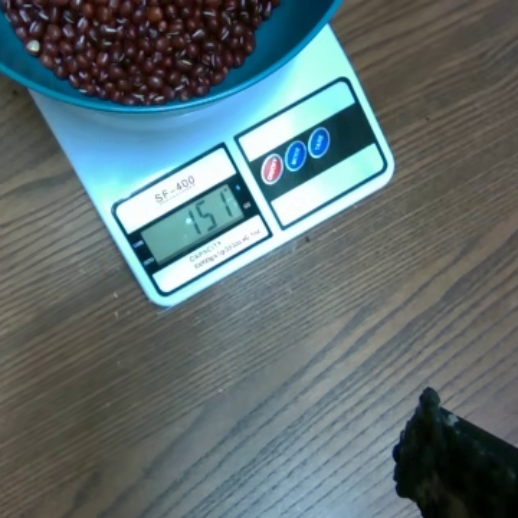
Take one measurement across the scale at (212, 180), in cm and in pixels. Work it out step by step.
True size ~ 15.1 cm
Edges: (94, 204), (348, 63)
Size in pixels = sqrt((348 - 94)**2 + (204 - 63)**2) = 291 px
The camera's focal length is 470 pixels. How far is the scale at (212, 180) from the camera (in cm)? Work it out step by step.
Distance = focal length * true size / size in pixels = 470 * 15.1 / 291 = 24.4 cm
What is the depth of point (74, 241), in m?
0.26
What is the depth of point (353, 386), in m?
0.27
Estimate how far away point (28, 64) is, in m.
0.20
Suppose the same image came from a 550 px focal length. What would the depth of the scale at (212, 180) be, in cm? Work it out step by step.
Distance = focal length * true size / size in pixels = 550 * 15.1 / 291 = 28.5 cm
